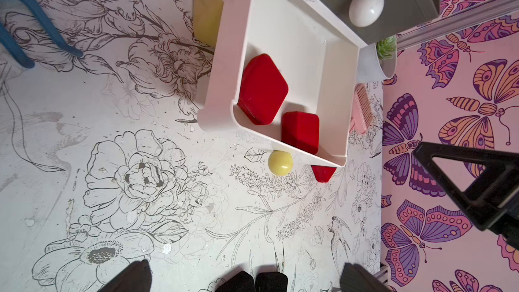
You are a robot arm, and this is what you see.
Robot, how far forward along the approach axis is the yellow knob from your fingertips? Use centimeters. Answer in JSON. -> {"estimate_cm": 14.2}
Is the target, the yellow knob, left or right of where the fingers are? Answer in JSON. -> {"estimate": "right"}
